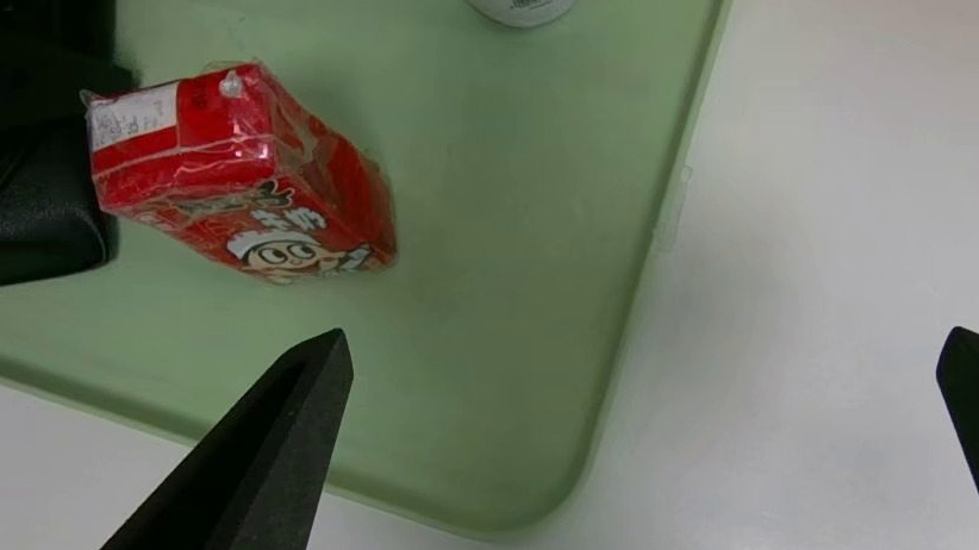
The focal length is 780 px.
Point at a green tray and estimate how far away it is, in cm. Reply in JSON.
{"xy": [524, 124], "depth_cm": 26.9}
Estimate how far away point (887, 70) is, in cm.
26.0
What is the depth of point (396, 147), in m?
0.273
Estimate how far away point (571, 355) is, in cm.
26.4
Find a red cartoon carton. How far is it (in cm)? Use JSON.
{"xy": [222, 166], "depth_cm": 18.5}
